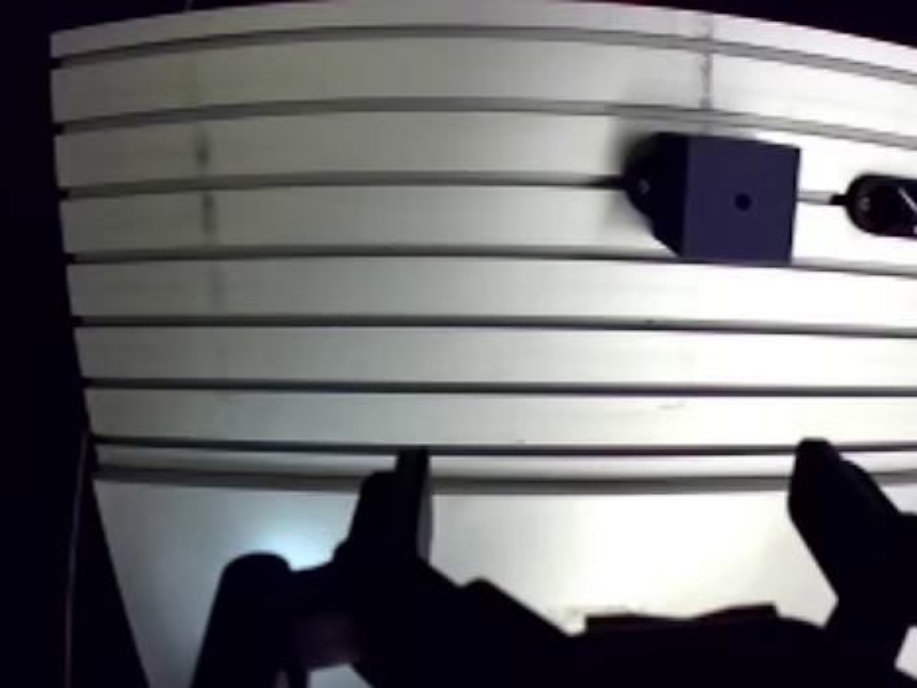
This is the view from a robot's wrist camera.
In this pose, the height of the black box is 71 mm.
